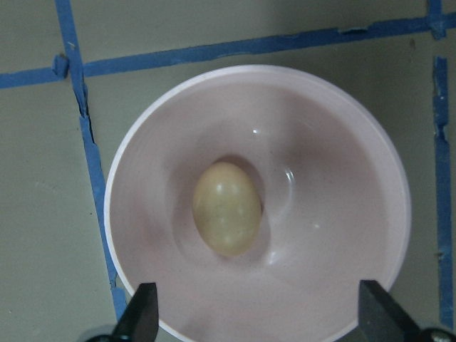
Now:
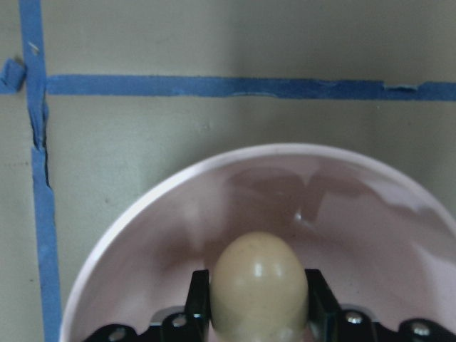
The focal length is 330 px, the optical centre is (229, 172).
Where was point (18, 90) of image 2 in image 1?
[65, 77]
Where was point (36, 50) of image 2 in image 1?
[73, 46]
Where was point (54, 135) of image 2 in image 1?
[93, 105]
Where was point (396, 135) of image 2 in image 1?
[354, 70]
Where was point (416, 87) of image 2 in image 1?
[366, 28]
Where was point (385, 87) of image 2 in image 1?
[340, 32]
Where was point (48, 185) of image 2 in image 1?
[93, 142]
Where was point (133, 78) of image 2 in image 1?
[142, 55]
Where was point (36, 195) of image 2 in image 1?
[87, 151]
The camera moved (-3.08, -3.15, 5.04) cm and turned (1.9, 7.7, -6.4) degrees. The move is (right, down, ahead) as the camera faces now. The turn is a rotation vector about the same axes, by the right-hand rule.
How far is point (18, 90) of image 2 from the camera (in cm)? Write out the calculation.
Match in image 1: (65, 77)
Lens distortion: small
Without the rotation = (65, 77) rotated by (-1.9, -7.7, 6.4) degrees = (20, 60)
Disparity in y = 60 - 90 = -30 px
Pixels from centre = 60 - 172 = -112 px
Depth = (focal length · move down - pixels from centre · move ahead) / disparity = (330 · (-3.15) - (-112) · 5.04) / (-30) = (-1039.5 - (-564.48)) / (-30) = -475.02 / (-30) = 15.8 cm
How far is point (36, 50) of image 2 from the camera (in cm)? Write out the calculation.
Match in image 1: (73, 46)
Lens distortion: small
Without the rotation = (73, 46) rotated by (-1.9, -7.7, 6.4) degrees = (33, 30)
Disparity in y = 30 - 50 = -20 px
Pixels from centre = 30 - 172 = -142 px
Depth = (focal length · move down - pixels from centre · move ahead) / disparity = (330 · (-3.15) - (-142) · 5.04) / (-20) = (-1039.5 - (-715.68)) / (-20) = -323.82 / (-20) = 16.2 cm
